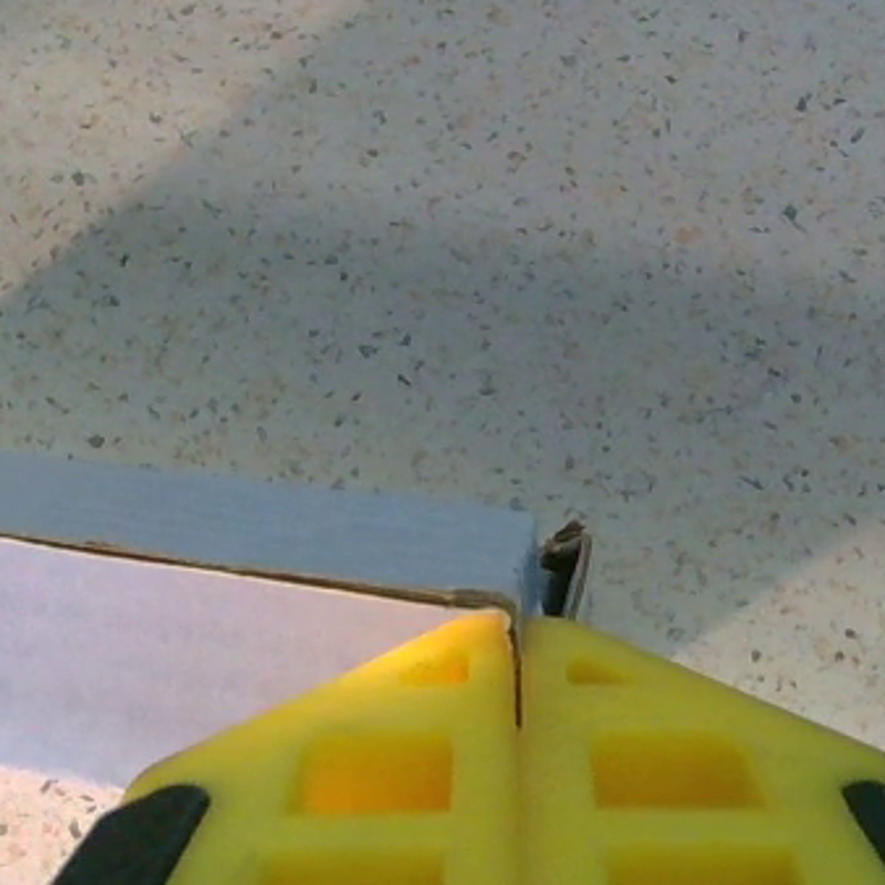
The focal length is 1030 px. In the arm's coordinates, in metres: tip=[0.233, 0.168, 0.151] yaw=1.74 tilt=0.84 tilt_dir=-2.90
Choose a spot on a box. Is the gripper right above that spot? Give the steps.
Box: pixel (64, 619)
Spot straight below the gripper: (576, 692)
Gap right in the image ≈ -0.046 m
Gap up in the image ≈ 0.006 m
Image right, in the arm's axes = (cos(yaw), sin(yaw)) = (cos(1.74), sin(1.74)) = (-0.168, 0.986)
Image up, in the arm's axes = (-sin(yaw), cos(yaw)) = (-0.986, -0.168)
Move = gap right × image right + gap up × image up = -0.046 × (-0.168, 0.986) + 0.006 × (-0.986, -0.168) = (0.002, -0.046) m
New position = tip + move = (0.233, 0.168) + (0.002, -0.046) = (0.235, 0.122) m
Length of the move = √(0.002² + (-0.046)²) = 0.046 m
Lined up (within 0.02 m)? 0.046 ≥ 0.02, so no
